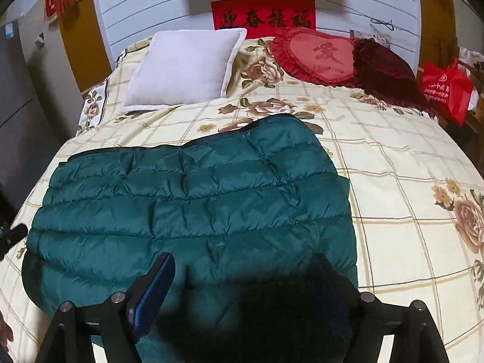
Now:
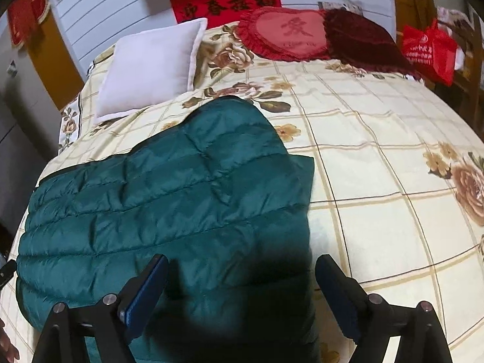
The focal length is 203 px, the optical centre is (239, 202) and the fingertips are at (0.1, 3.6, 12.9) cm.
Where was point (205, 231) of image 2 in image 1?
[278, 227]
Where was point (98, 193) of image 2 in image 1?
[155, 179]
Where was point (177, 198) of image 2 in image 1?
[248, 196]
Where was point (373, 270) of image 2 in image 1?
[388, 276]
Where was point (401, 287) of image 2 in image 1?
[408, 292]
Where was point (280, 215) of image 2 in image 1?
[338, 221]
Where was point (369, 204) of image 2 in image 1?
[387, 223]
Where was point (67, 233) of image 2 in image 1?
[119, 213]
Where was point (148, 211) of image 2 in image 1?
[218, 203]
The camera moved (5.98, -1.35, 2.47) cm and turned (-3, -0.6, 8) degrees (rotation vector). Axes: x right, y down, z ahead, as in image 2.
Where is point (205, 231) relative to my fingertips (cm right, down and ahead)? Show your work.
In image 1: (278, 227)
Lens distortion: small
Corrected for the turn = (278, 227) rotated by (3, 0.6, -8) degrees = (282, 211)
Parallax in x = 282 - 205 = 77 px
Pixels from centre = 282 - 239 = 43 px
Depth = (focal length * move right - pixels from centre * move ahead) / parallax = (203 * 5.98 - 43 * 2.47) / 77 = (1213.94 - 106.21) / 77 = 1107.73 / 77 = 14.4 cm
Right of the camera = (x - centre x) * depth / focal length = (205 - 239) * 14.4 / 203 = -2.4 cm
Down from the camera = (y - centre y) * depth / focal length = (231 - 202) * 14.4 / 203 = 2.1 cm
From the fingertips = (right, down, depth) - fingertips = (-2.4, 2.1, 14.4) - (0.1, 3.6, 12.9) = (-2.5, -1.5, 1.5) cm
Would the fingertips close on that exact spot? no
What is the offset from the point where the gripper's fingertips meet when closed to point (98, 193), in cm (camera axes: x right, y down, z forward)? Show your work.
In image 1: (155, 179)
Lens distortion: too large to triangulate
Depth by eye: about 17.9 cm
Right of the camera: about -15.1 cm
Down from the camera: about -1.0 cm
From the fingertips = (right, down, depth) - fingertips = (-15.1, -1.0, 17.9) - (0.1, 3.6, 12.9) = (-15.2, -4.6, 5.0) cm
Would the fingertips close on that exact spot? no
